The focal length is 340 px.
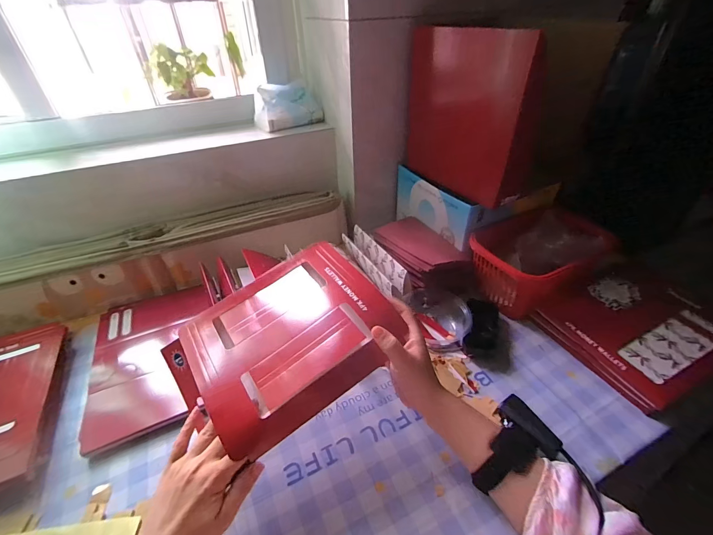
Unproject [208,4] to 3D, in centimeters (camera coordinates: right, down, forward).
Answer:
(-38.3, -67.9, 86.9)

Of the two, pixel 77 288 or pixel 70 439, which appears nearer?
pixel 70 439

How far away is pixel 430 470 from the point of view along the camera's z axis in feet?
1.303

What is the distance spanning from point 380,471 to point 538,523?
16.4cm

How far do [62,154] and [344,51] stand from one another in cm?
55.5

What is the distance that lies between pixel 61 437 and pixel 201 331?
0.779ft

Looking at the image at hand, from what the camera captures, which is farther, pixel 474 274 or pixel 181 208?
pixel 181 208

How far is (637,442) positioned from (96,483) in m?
0.651

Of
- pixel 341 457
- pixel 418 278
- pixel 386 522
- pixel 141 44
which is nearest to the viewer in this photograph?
pixel 386 522

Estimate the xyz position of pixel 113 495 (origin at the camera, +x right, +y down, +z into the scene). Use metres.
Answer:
(-0.279, 0.261, 0.386)

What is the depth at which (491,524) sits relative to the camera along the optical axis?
35.2 cm

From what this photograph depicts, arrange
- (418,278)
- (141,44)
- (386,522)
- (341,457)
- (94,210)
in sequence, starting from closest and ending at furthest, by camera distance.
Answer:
(386,522) → (341,457) → (418,278) → (94,210) → (141,44)

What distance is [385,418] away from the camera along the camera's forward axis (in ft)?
1.468

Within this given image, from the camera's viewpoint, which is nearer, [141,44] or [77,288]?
[77,288]

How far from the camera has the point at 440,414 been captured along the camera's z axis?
0.368 meters

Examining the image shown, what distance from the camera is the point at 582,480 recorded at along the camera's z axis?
332 mm

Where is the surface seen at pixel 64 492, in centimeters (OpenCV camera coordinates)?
(-33.8, 26.0, 39.0)

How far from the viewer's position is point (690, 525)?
1.697 feet

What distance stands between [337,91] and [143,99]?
0.594m

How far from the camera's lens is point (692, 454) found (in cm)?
52.0

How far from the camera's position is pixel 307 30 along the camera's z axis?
0.706m

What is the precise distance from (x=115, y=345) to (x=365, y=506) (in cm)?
45.5

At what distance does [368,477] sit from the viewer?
1.282 ft
